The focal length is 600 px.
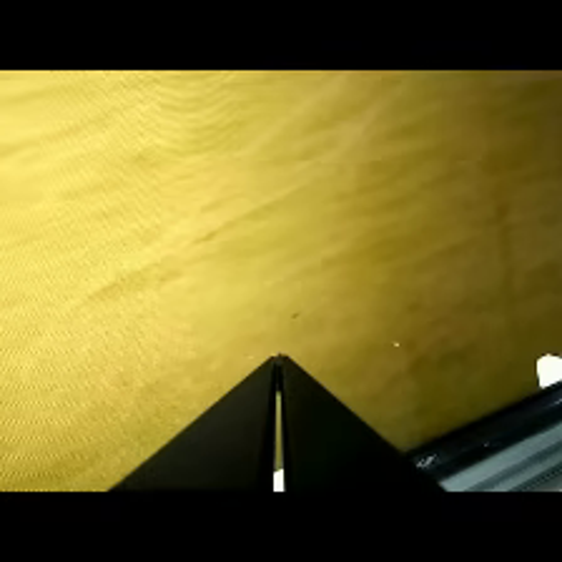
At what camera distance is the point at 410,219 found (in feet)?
1.169

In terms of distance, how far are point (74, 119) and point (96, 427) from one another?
0.151m

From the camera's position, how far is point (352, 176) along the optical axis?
1.104ft

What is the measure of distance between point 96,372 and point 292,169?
14.6cm

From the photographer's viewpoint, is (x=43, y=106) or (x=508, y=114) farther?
(x=508, y=114)

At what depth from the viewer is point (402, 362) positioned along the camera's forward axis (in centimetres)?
37.1

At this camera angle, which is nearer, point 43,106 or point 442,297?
point 43,106

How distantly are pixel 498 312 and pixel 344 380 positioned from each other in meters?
0.120

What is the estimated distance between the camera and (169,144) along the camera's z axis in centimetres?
29.5

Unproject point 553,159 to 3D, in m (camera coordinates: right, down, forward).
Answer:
(0.191, -0.086, 0.395)

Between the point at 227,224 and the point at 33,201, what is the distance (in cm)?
9.4

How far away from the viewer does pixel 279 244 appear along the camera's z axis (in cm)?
32.3

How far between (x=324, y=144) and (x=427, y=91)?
0.076m

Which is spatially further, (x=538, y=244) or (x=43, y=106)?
(x=538, y=244)

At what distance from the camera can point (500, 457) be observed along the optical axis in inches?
16.23

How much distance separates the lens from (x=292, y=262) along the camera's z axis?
328 mm

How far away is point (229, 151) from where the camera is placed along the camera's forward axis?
1.008 ft

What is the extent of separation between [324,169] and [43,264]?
155 mm

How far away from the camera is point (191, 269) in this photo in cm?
30.5

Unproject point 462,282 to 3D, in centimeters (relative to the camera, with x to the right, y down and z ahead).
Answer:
(12.7, -0.5, 38.1)

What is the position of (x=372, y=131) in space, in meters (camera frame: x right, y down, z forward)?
(0.062, -0.090, 0.340)
